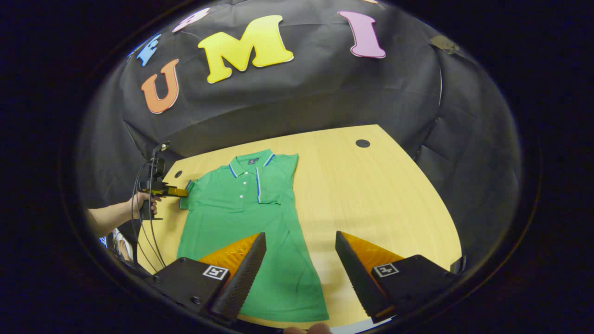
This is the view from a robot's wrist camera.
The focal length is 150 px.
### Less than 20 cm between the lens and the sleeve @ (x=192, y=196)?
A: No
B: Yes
A

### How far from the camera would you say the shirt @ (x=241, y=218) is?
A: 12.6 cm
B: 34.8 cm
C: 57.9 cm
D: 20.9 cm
B

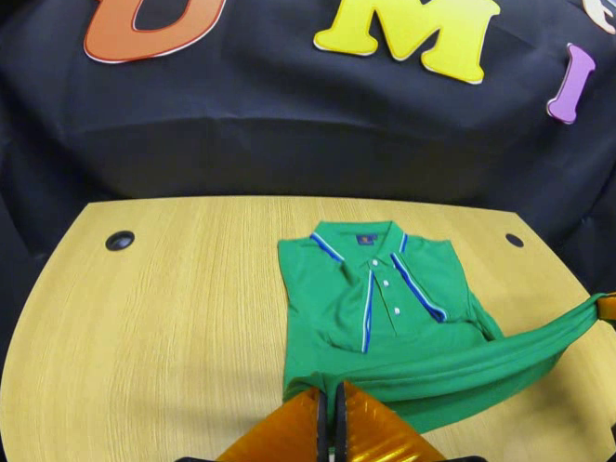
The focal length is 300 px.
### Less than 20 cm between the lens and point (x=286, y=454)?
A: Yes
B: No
A

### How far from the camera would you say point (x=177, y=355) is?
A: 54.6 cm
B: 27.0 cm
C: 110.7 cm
B

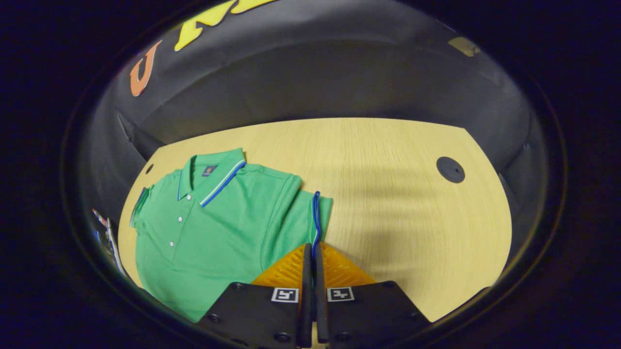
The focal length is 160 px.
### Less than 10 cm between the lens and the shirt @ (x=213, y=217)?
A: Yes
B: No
B

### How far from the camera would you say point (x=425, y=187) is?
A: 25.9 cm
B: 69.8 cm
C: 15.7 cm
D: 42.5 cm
C

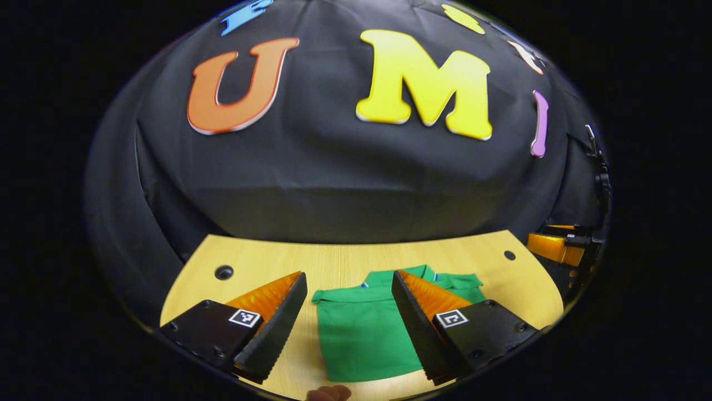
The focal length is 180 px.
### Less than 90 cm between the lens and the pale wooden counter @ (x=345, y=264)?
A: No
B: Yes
B

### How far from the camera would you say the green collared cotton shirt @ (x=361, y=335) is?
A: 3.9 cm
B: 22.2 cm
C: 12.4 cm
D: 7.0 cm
B

